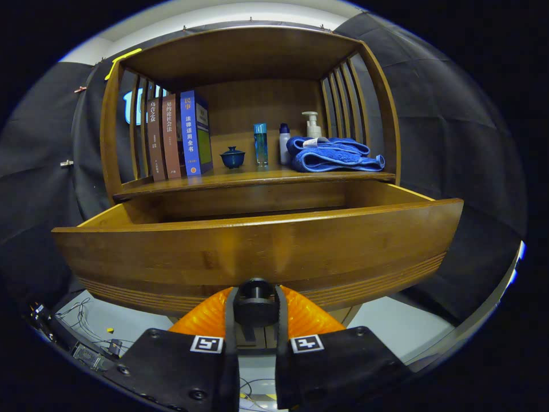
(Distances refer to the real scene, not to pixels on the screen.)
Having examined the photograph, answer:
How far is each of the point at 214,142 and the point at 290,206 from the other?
1.405ft

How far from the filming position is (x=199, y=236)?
13.4 centimetres

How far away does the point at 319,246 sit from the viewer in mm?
146

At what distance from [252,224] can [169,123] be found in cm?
46.5

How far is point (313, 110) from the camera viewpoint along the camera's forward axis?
613mm

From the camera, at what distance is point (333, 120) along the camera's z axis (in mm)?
604

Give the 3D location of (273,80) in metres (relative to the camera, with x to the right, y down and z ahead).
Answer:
(0.008, -0.533, 0.543)

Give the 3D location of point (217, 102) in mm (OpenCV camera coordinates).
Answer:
(-197, -437, 566)

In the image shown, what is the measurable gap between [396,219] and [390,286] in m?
0.093

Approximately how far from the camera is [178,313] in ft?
0.486

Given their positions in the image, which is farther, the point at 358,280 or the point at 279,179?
the point at 279,179

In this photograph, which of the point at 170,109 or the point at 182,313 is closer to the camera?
the point at 182,313

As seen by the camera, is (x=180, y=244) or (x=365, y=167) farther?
(x=365, y=167)

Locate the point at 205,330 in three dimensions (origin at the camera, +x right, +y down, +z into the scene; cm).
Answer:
(-3.4, 7.4, 7.2)

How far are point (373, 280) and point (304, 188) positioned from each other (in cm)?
26.2

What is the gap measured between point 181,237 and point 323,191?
0.325 meters

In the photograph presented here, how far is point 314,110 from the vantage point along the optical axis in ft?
2.010

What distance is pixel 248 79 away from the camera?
513 millimetres

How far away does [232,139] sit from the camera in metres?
0.624

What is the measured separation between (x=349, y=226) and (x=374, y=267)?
0.220ft

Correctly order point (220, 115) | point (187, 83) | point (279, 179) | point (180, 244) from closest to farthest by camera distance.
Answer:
1. point (180, 244)
2. point (279, 179)
3. point (187, 83)
4. point (220, 115)

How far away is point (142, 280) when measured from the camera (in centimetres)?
14.0

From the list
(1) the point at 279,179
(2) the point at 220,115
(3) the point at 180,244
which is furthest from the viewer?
(2) the point at 220,115
